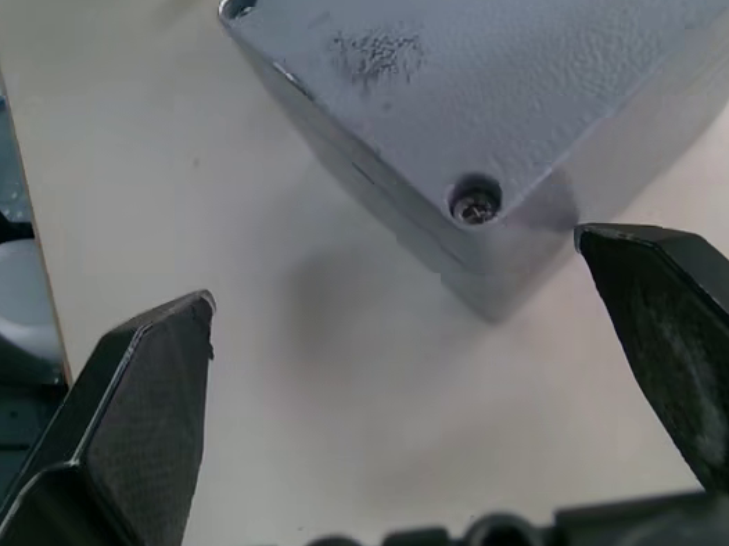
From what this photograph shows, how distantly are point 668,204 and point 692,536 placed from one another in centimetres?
9.3

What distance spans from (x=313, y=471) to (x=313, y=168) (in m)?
0.075

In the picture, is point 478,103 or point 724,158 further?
point 724,158

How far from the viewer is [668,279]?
73 millimetres

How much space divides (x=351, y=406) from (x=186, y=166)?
0.274ft

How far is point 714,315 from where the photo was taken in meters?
0.065

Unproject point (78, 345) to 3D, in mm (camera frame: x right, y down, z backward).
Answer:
(-76, 19, -142)

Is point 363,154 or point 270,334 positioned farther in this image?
point 270,334

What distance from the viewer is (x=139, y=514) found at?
0.066 metres

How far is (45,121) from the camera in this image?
0.173 m

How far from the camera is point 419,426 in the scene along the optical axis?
0.384 ft

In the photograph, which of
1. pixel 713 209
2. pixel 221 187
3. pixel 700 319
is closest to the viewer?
pixel 700 319

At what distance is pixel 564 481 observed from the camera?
107 mm

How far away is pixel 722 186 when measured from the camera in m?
0.120

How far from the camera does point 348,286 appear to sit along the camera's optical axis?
132 millimetres

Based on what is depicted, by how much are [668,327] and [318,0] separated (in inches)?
2.91

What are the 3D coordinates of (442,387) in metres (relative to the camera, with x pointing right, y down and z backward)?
(0.017, 0.025, -0.119)

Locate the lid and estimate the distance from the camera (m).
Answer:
(491,31), 0.080 m
